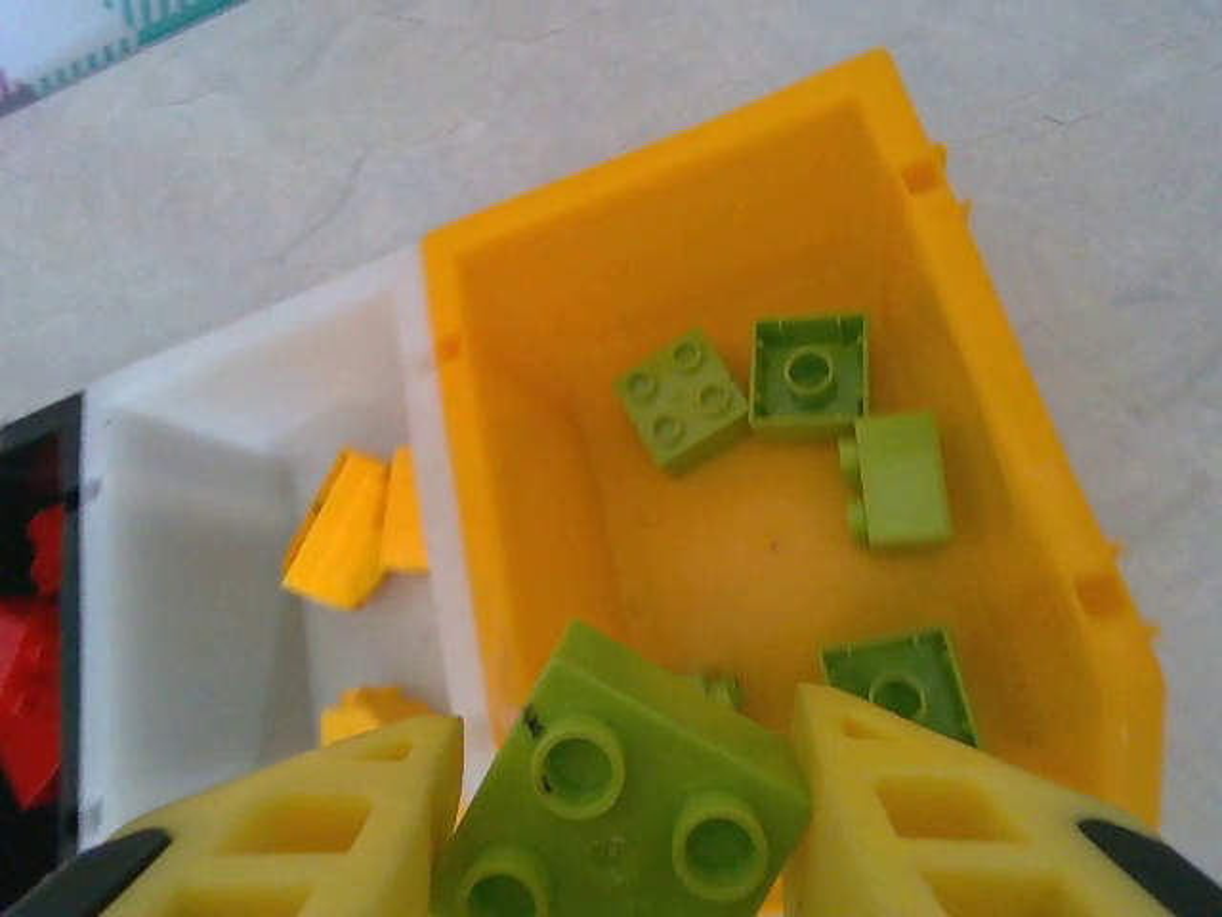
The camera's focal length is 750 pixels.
After an up-down flip of the picture, where would the lime green brick near (x=888, y=457) sit relative to the corner green brick near (x=684, y=405): left or right?
(a) left
(b) right
Answer: (b) right
Which way, left or right, would the lime green brick near (x=888, y=457) travel in the picture if someone kicked it straight away from the corner green brick near (x=684, y=405)?
(a) left
(b) right
Answer: (b) right
